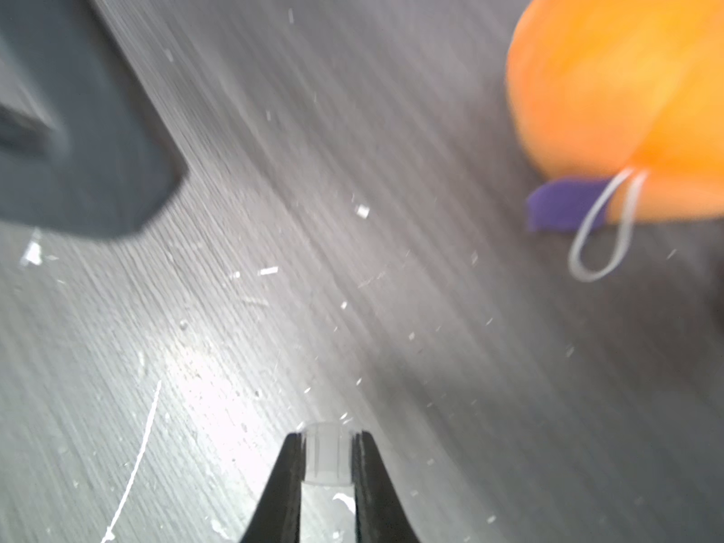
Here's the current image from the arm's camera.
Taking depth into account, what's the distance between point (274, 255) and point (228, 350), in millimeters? roughly 50mm
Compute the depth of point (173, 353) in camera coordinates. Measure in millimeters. roughly 145mm
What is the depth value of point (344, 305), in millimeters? roughly 153mm
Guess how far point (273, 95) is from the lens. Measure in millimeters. roughly 166mm
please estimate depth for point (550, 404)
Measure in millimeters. roughly 154mm
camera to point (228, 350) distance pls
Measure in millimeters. roughly 147mm
